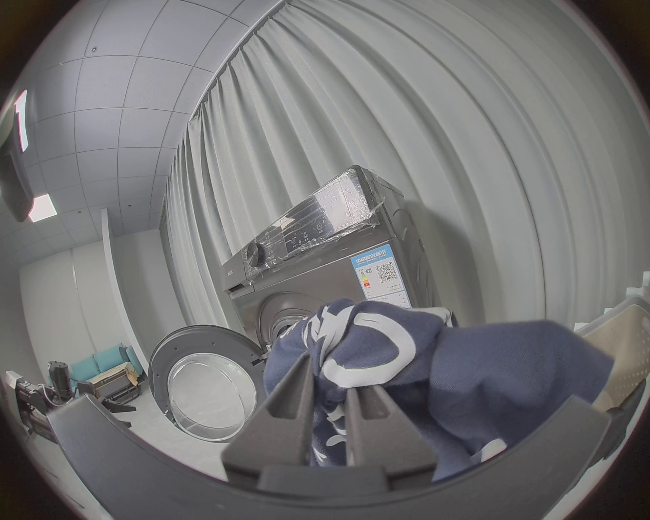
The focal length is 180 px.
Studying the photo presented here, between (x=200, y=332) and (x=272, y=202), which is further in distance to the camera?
(x=272, y=202)

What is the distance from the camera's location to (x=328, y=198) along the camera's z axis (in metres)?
0.29

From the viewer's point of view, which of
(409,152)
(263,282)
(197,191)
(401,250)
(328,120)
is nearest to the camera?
(401,250)

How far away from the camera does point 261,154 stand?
1.00 metres

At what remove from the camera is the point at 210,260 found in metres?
1.40

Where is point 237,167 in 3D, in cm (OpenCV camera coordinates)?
(-63.5, -65.9, 109.8)

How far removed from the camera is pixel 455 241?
596 mm

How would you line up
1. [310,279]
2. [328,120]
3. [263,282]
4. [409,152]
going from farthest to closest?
1. [328,120]
2. [409,152]
3. [263,282]
4. [310,279]

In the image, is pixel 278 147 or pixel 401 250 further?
pixel 278 147

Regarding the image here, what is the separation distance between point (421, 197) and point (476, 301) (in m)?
0.49

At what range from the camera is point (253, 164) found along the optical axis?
3.363 feet

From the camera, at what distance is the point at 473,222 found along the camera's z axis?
54.3 centimetres

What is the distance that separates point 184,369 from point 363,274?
630 mm

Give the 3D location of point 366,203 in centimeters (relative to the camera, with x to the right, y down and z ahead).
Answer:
(5.9, -8.1, 24.7)

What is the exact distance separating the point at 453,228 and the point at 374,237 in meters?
0.54

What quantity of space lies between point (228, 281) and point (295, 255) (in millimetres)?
357

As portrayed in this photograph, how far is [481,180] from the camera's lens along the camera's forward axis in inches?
20.06

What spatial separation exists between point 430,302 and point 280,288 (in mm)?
343

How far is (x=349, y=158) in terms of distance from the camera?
2.591 ft

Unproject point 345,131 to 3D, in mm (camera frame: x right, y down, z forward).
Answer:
(93, -604, 724)

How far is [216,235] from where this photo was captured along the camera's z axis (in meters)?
1.37

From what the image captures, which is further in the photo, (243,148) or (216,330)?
(243,148)

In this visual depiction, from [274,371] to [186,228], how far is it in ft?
7.08
